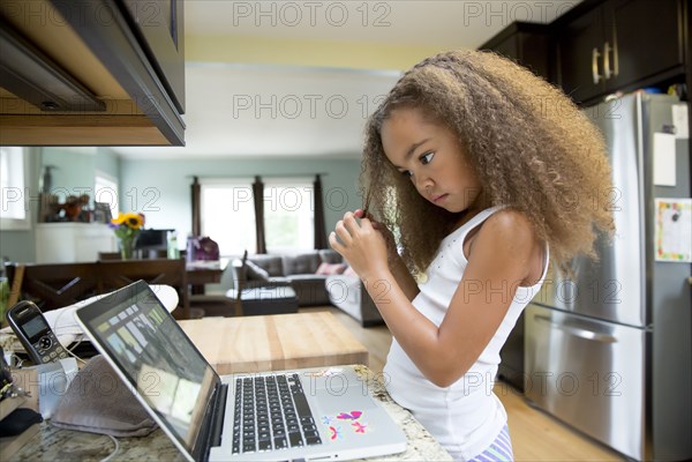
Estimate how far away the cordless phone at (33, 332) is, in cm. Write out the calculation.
Opposite edges: (16, 303), (54, 361)
Physical size parallel to the image plane ≈ 12.1 cm
Size in pixels = sqrt((54 - 16)^2 + (361 - 303)^2) = 69 px
Focal length ≈ 420 px
Depth = focal length * physical size / size in pixels = 420 * 12.1 / 69 = 73.7 cm
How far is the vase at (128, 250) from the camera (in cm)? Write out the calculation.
Opposite edges: (127, 238), (127, 259)
Physical size parallel to the image plane ≈ 14.5 cm
Size in pixels = 259 - 238 = 21 px
Depth = focal length * physical size / size in pixels = 420 * 14.5 / 21 = 290.0 cm
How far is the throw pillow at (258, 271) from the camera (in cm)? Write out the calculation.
Opposite edges: (245, 263), (269, 279)
Physical size parallel to the image plane ≈ 38.7 cm
Size in pixels = sqrt((269 - 245)^2 + (279 - 263)^2) = 29 px
Depth = focal length * physical size / size in pixels = 420 * 38.7 / 29 = 560.5 cm
